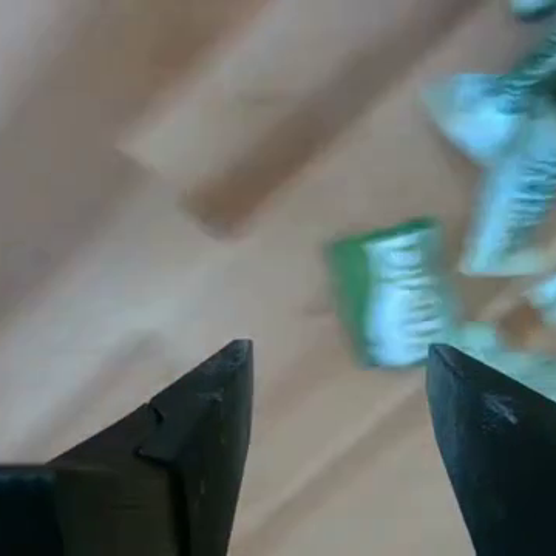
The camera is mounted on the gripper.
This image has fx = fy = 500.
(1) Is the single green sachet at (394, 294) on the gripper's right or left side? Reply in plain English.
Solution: Relative to the gripper, the single green sachet at (394, 294) is on the right.
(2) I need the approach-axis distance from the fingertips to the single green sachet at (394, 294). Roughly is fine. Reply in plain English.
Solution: In the gripper's forward direction, the gap from the tips to the single green sachet at (394, 294) measures 6 centimeters.
